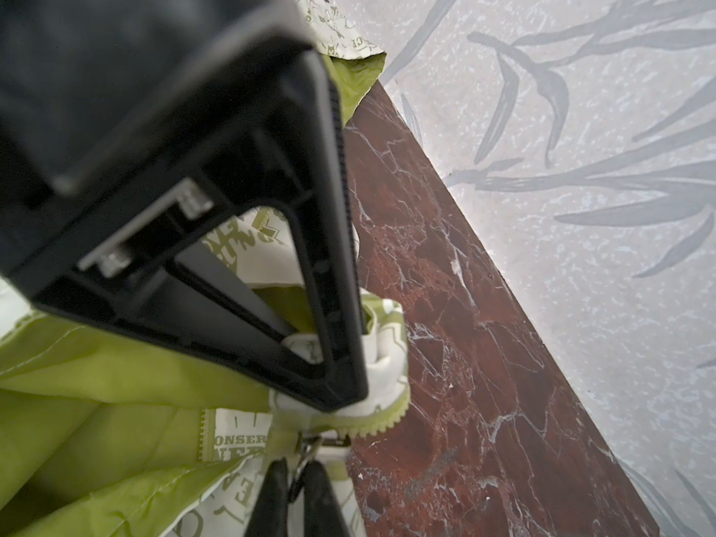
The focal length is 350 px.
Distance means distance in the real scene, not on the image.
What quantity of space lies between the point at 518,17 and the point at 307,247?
0.597 metres

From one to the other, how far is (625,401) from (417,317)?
38.1 centimetres

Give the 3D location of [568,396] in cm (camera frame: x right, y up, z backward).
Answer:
(29.2, -17.2, -56.0)

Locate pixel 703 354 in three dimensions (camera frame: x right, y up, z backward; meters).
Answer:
(0.421, -0.102, -0.525)

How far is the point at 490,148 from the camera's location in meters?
0.585

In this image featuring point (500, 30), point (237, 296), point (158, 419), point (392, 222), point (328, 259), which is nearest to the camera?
point (328, 259)

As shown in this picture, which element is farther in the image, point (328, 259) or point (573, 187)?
point (573, 187)

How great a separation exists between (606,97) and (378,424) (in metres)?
0.549

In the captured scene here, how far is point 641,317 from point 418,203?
0.328m

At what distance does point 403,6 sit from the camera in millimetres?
595

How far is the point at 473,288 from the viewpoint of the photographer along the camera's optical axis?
0.518 m

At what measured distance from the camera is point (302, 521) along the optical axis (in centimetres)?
8.3

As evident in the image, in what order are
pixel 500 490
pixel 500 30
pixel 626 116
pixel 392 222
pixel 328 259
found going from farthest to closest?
1. pixel 500 30
2. pixel 626 116
3. pixel 392 222
4. pixel 500 490
5. pixel 328 259

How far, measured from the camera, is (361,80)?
534mm

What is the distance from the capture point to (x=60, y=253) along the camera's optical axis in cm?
4.9

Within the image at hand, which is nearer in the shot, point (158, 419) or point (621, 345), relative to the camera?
point (158, 419)

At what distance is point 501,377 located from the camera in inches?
18.60

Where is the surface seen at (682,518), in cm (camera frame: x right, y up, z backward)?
(44.9, -33.3, -58.4)

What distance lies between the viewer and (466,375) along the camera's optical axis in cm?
42.8

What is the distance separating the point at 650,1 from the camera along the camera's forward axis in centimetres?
46.2

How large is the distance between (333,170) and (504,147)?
0.584 m

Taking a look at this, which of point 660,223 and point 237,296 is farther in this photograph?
point 660,223

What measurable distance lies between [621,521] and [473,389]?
27.8 cm
